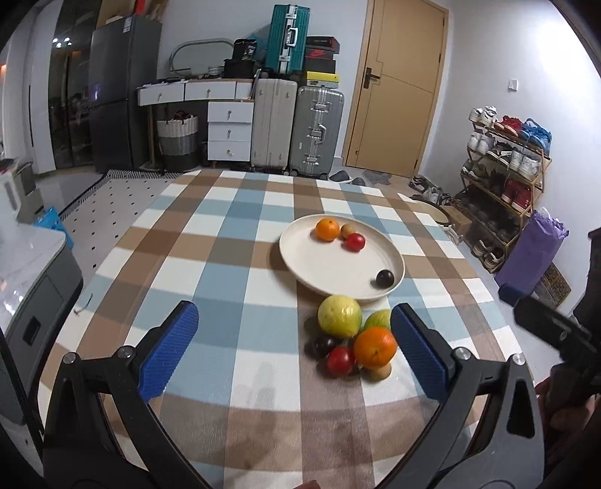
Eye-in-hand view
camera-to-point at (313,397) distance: 18.6 centimetres
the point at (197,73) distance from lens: 159.7 centimetres
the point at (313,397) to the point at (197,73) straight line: 235.2 centimetres
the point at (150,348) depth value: 6.7 centimetres
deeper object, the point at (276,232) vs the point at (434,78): The point at (434,78)
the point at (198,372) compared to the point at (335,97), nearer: The point at (198,372)
